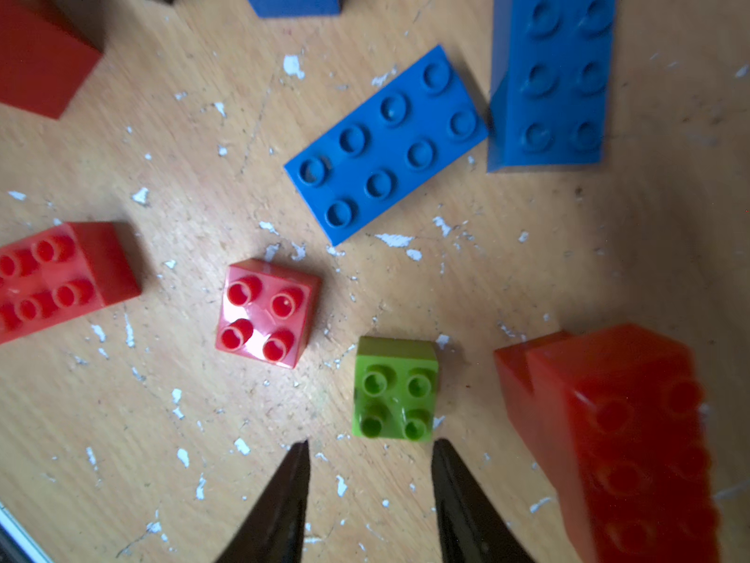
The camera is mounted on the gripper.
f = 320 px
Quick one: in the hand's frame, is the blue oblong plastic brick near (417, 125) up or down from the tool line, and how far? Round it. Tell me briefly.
Just 8 centimetres up.
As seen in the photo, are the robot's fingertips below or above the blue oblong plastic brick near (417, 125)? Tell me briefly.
In the photo, the robot's fingertips are below the blue oblong plastic brick near (417, 125).
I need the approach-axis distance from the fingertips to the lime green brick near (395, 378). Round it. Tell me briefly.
Close to 3 centimetres.
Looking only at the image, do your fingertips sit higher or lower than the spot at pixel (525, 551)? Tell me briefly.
The fingertips are higher in the image.
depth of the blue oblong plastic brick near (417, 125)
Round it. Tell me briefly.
It's 10 centimetres away.
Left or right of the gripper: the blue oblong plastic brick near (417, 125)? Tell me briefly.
Easy: right.
